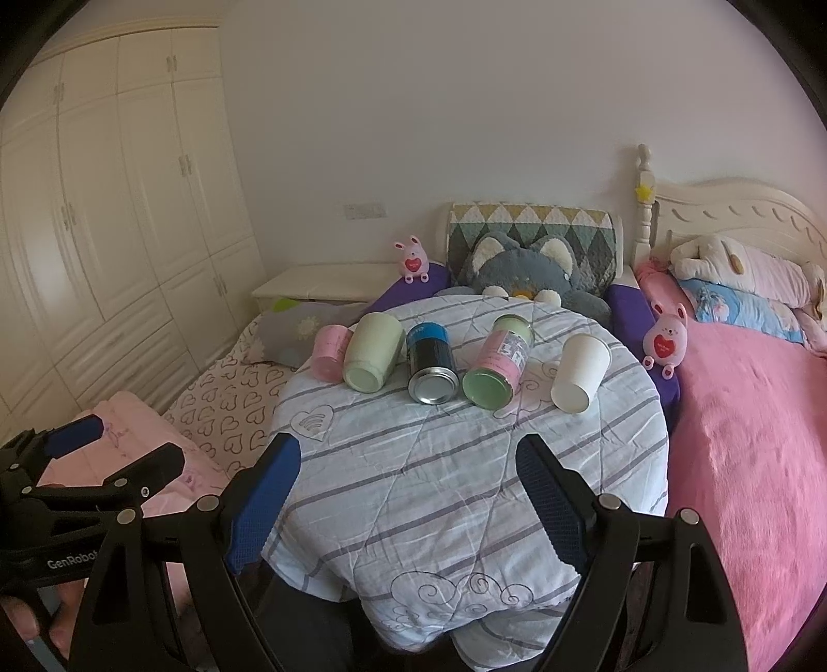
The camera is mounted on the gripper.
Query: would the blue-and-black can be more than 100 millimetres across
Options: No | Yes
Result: No
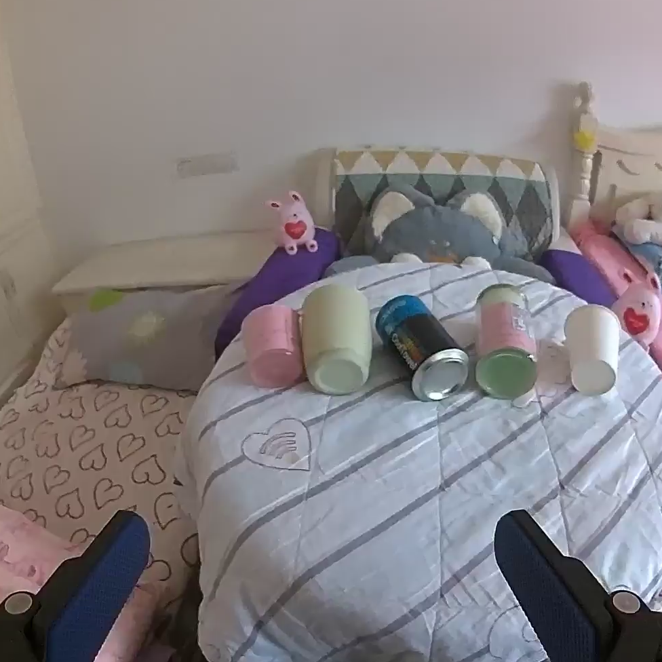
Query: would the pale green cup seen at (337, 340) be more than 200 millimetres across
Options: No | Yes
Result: No
